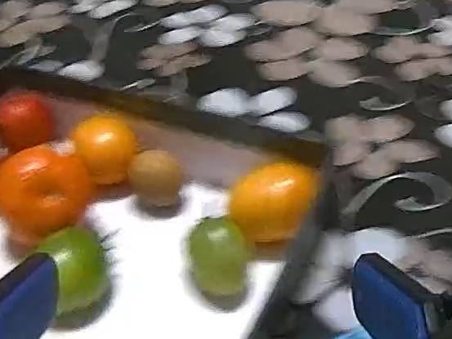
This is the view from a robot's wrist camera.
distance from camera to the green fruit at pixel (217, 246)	22.6 centimeters
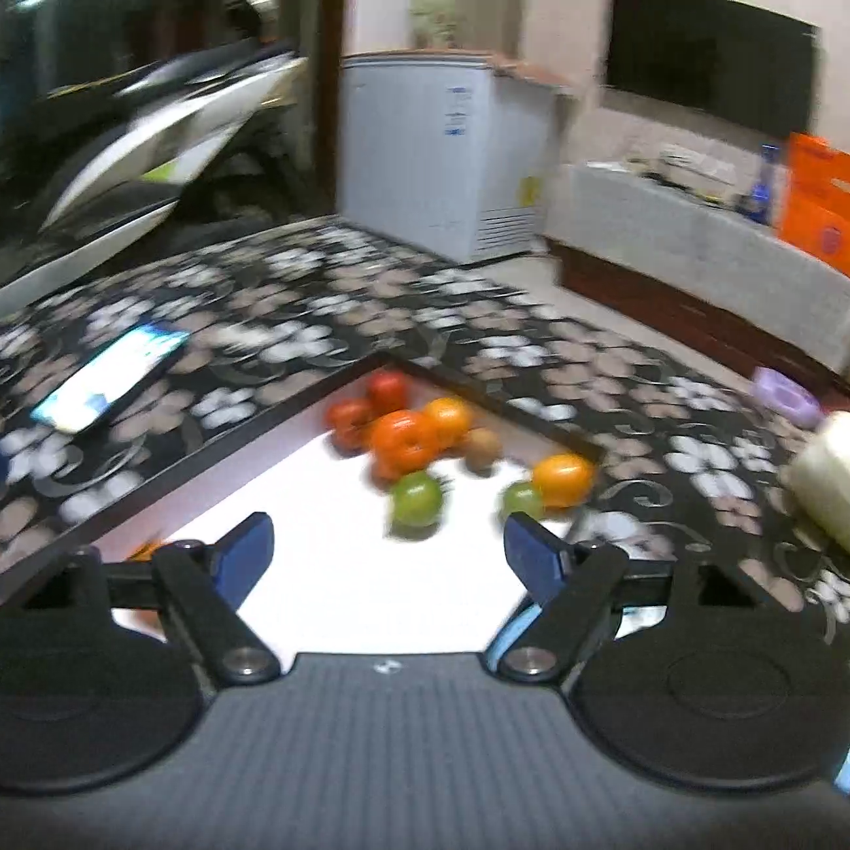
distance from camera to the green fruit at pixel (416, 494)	25.2 centimeters
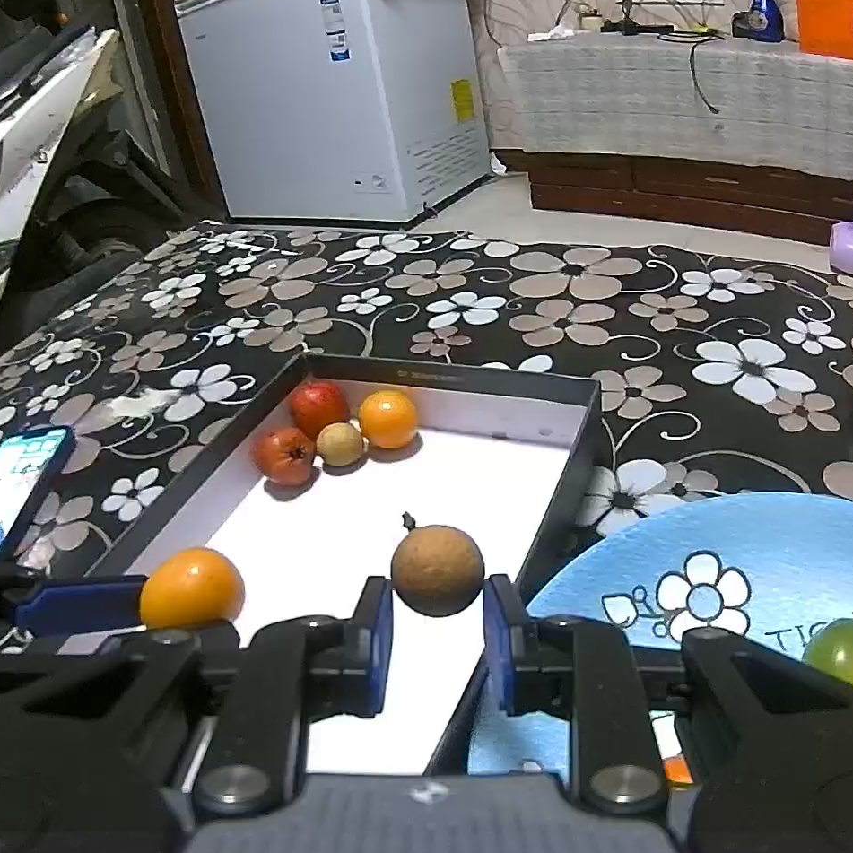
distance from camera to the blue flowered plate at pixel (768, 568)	23.6 centimeters
